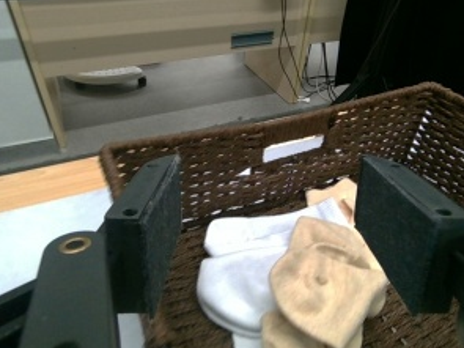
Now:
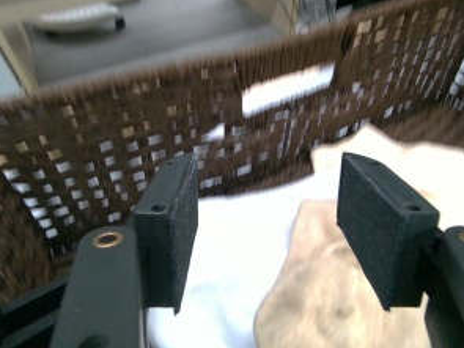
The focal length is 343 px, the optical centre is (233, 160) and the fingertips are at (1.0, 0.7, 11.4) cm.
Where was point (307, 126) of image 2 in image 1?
[304, 175]
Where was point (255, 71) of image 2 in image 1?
[273, 136]
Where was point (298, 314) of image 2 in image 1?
[294, 276]
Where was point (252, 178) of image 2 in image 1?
[264, 208]
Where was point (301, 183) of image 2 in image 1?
[298, 211]
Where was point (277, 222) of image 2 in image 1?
[280, 232]
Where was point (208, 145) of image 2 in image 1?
[239, 181]
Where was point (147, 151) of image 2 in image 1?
[202, 180]
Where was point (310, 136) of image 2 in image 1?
[306, 182]
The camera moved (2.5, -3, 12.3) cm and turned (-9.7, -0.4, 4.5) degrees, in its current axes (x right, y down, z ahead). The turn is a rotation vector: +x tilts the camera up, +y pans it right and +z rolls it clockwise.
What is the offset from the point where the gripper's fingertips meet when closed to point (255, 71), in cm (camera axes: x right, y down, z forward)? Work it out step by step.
In image 1: (273, 136)
Lens distortion: small
Without the rotation = (273, 136) rotated by (9.7, 0.4, -4.5) degrees = (272, 73)
Parallax in x = 272 - 255 = 17 px
Pixels from centre = 272 - 233 = 39 px
Depth = (focal length * move right - pixels from centre * move ahead) / parallax = (343 * 2.5 - 39 * 12.3) / 17 = (857.5 - 479.7) / 17 = 377.8 / 17 = 22.2 cm
Right of the camera = (x - centre x) * depth / focal length = (255 - 233) * 22.2 / 343 = 1.4 cm
Down from the camera = (y - centre y) * depth / focal length = (71 - 160) * 22.2 / 343 = -5.8 cm
Offset = (right, down, depth) - fingertips = (1.4, -5.8, 22.2) - (1.0, 0.7, 11.4) = (0.4, -6.5, 10.8) cm
Is that point where the fingertips would close? no
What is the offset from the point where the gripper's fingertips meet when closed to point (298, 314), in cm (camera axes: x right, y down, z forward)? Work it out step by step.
In image 1: (294, 276)
Lens distortion: small
Without the rotation = (294, 276) rotated by (9.7, 0.4, -4.5) degrees = (300, 209)
Parallax in y = 209 - 314 = -105 px
Pixels from centre = 209 - 160 = 49 px
Depth = (focal length * move down - pixels from centre * move ahead) / parallax = (343 * (-3) - 49 * 12.3) / (-105) = (-1029 - 602.7) / (-105) = -1631.7 / (-105) = 15.5 cm
Right of the camera = (x - centre x) * depth / focal length = (298 - 233) * 15.5 / 343 = 2.9 cm
Down from the camera = (y - centre y) * depth / focal length = (314 - 160) * 15.5 / 343 = 7.0 cm
Offset = (right, down, depth) - fingertips = (2.9, 7.0, 15.5) - (1.0, 0.7, 11.4) = (1.9, 6.3, 4.1) cm
Is that point where the fingertips would close? no
